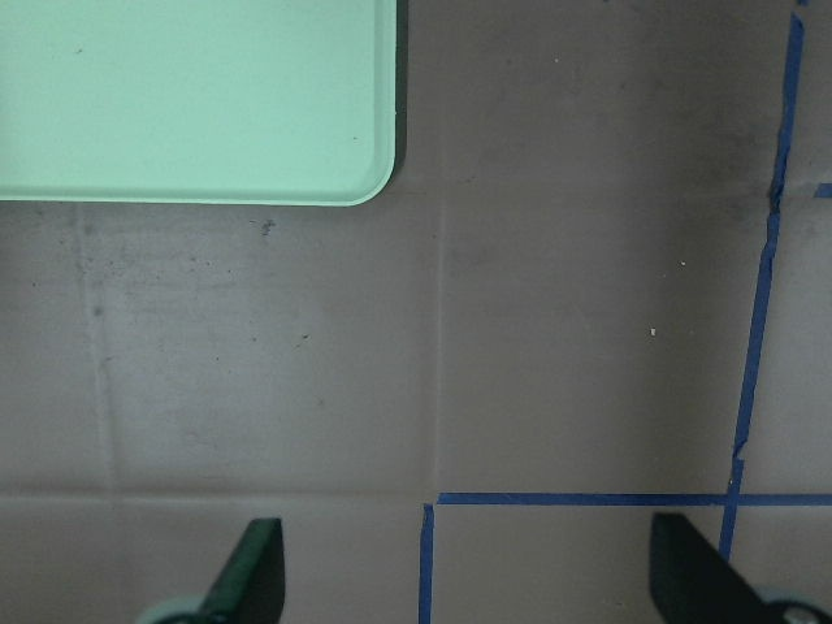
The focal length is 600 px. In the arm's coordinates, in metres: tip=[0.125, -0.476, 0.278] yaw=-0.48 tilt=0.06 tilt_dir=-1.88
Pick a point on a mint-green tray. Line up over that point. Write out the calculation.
Mint-green tray: at (137, 100)
Going straight down, the gripper lands at: (434, 332)
Error right in the image ≈ -0.192 m
Error up in the image ≈ 0.161 m
Image right, in the arm's axes = (cos(yaw), sin(yaw)) = (cos(-0.48), sin(-0.48)) = (0.887, -0.462)
Image up, in the arm's axes = (-sin(yaw), cos(yaw)) = (0.462, 0.887)
Move = error right × image right + error up × image up = -0.192 × (0.887, -0.462) + 0.161 × (0.462, 0.887) = (-0.096, 0.232) m
Goal = tip + move = (0.125, -0.476) + (-0.096, 0.232) = (0.029, -0.244) m
Distance to move = √((-0.096)² + 0.232²) = 0.251 m
Lined up before moving (within 0.02 m)? 0.251 ≥ 0.02, so no
